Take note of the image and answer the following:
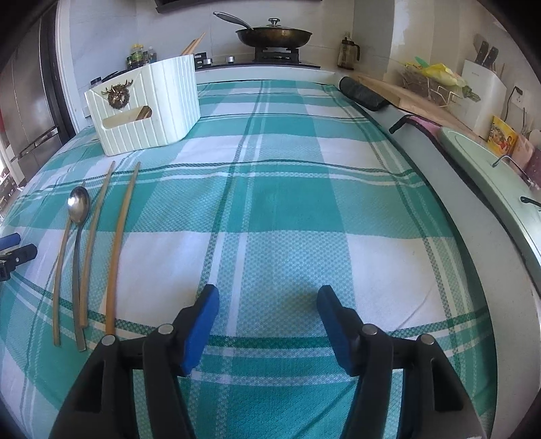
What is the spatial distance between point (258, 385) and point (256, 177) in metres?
0.172

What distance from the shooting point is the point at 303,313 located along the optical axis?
0.115 metres

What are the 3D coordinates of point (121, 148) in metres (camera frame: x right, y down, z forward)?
(-0.226, -0.133, 0.244)

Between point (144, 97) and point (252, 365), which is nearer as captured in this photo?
point (252, 365)

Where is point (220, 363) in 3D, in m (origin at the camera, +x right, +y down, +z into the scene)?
(-0.026, 0.071, 0.096)

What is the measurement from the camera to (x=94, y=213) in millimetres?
163

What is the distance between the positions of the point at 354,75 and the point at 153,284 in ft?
1.901

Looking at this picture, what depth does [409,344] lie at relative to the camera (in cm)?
6.2

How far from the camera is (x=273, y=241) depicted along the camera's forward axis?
0.486 feet

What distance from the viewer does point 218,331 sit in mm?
108

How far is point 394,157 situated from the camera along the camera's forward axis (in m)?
0.223

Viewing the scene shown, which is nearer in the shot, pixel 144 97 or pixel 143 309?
pixel 143 309

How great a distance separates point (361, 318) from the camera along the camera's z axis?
0.111 metres

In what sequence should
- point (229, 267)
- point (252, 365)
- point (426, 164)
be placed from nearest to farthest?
point (252, 365), point (229, 267), point (426, 164)

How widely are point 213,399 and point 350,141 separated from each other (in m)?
0.312

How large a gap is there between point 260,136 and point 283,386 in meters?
0.269

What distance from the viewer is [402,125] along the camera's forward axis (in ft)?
0.689
